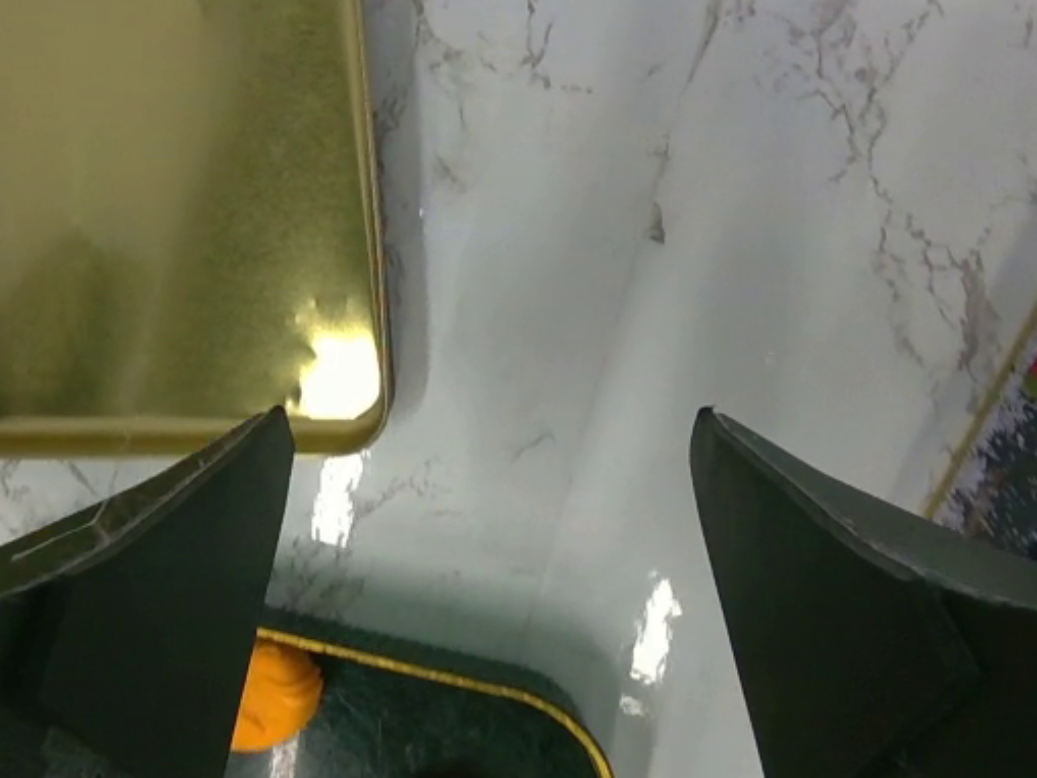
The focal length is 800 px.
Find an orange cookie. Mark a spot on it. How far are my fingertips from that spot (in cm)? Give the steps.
Where the fingertips would meet: at (487, 435), depth ≈ 14.9 cm
Orange cookie: at (282, 689), depth ≈ 21.0 cm
Forward = object depth - fingertip depth = 21.0 - 14.9 = 6.1 cm
Right of the fingertips ≈ -5.5 cm
Down from the fingertips ≈ 7.6 cm
Total distance = √(forward² + right² + down²) = √(6.1² + (-5.5)² + 7.6²) = 11.2 cm
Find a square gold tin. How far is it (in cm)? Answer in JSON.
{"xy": [27, 326], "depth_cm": 22.5}
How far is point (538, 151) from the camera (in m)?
0.194
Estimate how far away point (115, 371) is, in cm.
22.3
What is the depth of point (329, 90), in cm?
19.8
